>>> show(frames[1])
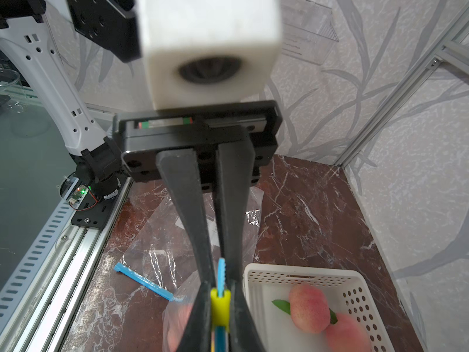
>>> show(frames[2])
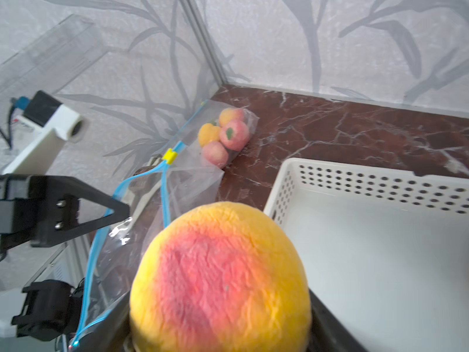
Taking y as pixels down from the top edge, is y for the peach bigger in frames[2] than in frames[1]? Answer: no
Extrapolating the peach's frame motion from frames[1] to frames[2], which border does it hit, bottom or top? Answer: top
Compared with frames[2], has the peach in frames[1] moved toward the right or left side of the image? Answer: right
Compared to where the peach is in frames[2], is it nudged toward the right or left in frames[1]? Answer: right
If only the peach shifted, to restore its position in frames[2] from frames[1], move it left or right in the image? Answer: left
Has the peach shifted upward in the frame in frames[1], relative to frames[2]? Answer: no
